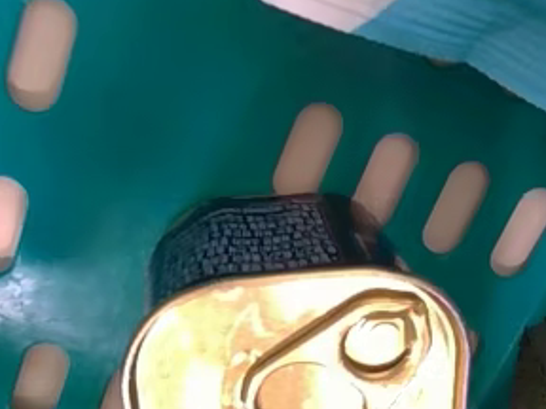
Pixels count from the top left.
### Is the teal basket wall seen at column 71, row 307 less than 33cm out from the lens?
Yes

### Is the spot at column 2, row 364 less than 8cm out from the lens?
No

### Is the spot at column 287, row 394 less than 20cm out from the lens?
Yes

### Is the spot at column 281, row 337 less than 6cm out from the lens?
No

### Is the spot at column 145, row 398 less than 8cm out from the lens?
No

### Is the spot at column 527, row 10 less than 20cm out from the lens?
Yes

